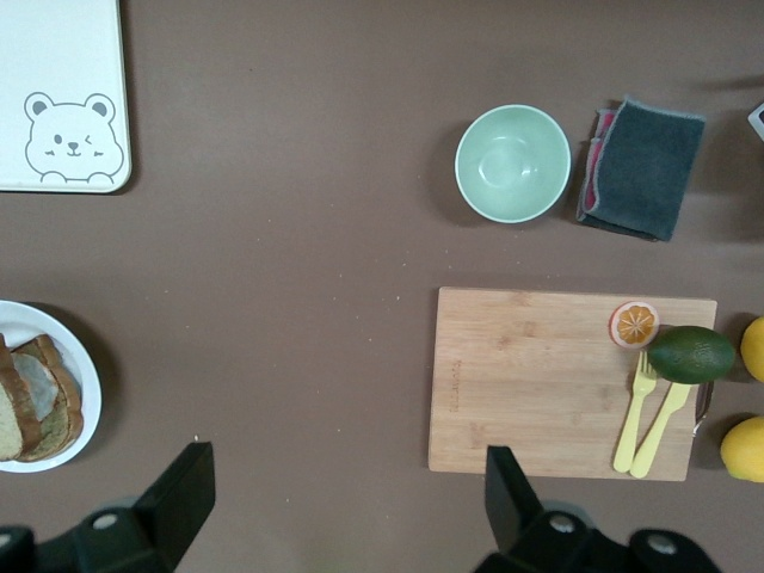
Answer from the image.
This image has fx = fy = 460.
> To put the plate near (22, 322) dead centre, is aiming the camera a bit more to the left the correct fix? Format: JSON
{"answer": "yes"}
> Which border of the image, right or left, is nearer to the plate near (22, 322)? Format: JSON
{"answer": "left"}
